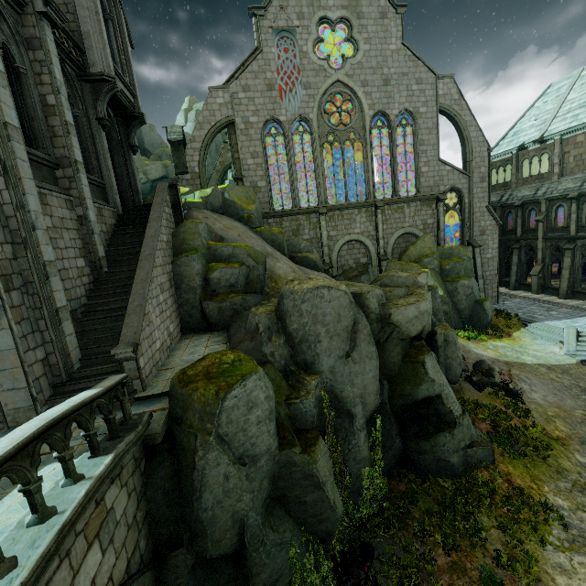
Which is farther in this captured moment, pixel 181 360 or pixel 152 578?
pixel 181 360

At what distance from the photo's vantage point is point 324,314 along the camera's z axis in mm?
9578

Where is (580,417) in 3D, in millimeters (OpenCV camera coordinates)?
(13637, 5875, 13875)

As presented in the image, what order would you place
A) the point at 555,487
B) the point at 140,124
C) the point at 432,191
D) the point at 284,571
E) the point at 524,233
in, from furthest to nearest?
the point at 524,233 > the point at 432,191 > the point at 140,124 > the point at 555,487 > the point at 284,571

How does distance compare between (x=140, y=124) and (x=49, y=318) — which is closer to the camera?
(x=49, y=318)

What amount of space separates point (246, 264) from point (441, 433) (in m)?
11.1

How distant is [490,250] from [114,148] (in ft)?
100

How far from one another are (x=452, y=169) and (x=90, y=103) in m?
26.2

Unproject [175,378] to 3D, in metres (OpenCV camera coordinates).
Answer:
(-3.08, 2.24, 7.66)

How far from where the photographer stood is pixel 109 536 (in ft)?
15.7

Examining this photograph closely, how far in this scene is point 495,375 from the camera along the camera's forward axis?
15508 millimetres

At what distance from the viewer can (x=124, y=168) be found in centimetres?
1666

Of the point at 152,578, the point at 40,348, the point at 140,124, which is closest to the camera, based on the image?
the point at 152,578

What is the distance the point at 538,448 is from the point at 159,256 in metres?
17.1

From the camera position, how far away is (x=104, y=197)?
1362 cm

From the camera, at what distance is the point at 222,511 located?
21.1 ft

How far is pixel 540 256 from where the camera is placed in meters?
28.1

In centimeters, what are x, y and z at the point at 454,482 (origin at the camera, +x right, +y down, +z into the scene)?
(588, 691, 1066)

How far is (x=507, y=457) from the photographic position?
1152cm

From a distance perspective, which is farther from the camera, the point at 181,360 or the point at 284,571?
the point at 181,360

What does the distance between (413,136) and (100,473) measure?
28823 mm

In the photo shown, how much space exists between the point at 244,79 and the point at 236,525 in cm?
2611

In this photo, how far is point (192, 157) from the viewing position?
21938 mm
